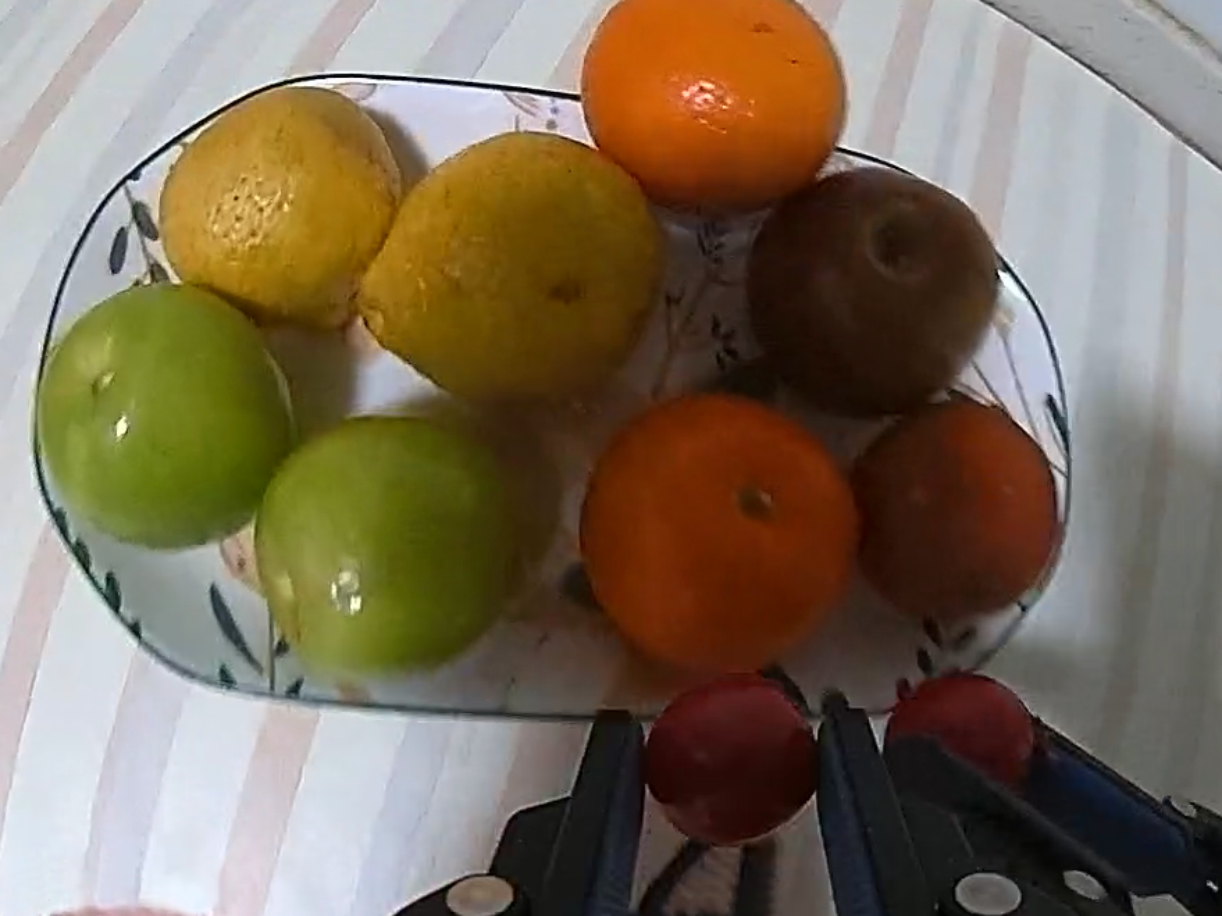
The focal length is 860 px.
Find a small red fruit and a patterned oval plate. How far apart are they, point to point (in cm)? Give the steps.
Small red fruit: pixel (729, 761), depth ≈ 12.3 cm
Patterned oval plate: pixel (551, 660), depth ≈ 19.2 cm
Difference across the image ≈ 4.1 cm
Depth difference = 19.2 - 12.3 = 6.9 cm
Total distance = √(difference across the image² + depth difference²) = √(4.1² + 6.9²) = 8.0 cm
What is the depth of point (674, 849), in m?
0.21
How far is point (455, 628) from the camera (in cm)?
16.0
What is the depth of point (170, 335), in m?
0.14
